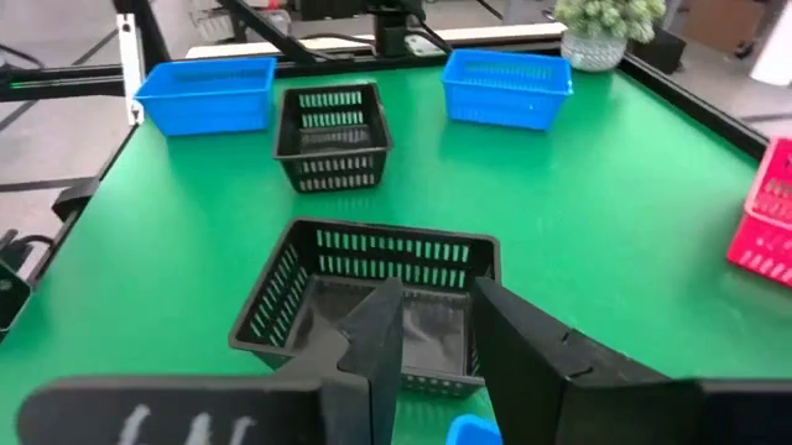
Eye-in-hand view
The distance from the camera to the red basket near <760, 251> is 30.7 cm.
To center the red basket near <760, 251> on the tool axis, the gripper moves 26.8 cm to the right and 7.0 cm down.
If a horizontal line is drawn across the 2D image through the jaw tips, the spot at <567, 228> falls above it.
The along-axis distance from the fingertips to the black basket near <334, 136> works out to 38.8 cm.
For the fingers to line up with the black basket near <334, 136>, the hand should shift 8.7 cm to the left.
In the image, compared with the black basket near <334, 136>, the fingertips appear lower.
